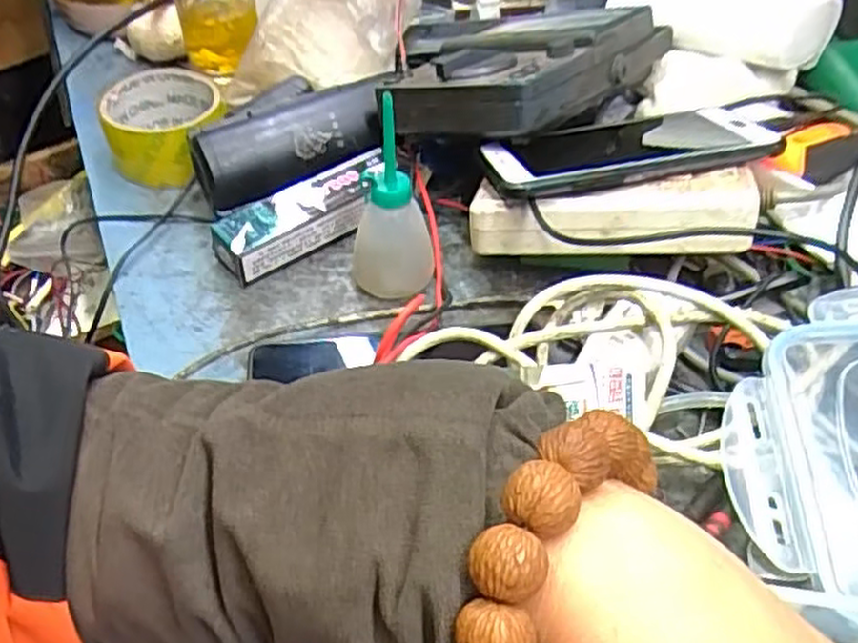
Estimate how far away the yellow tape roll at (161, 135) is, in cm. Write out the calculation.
Edge pixels: (97, 111), (224, 111)
Physical size ≈ 9.2 cm
Size in the image = 224 − 97 = 127 px
Focal length ≈ 740 px
Depth = focal length × physical size ÷ size in the image = 740 × 9.2 ÷ 127 = 53.6 cm
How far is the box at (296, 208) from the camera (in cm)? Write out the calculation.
Edge pixels: (212, 242), (382, 168)
Physical size ≈ 11.8 cm
Size in the image = √((382 − 212)² + (242 − 168)²) = 185 px
Depth = focal length × physical size ÷ size in the image = 740 × 11.8 ÷ 185 = 47.2 cm
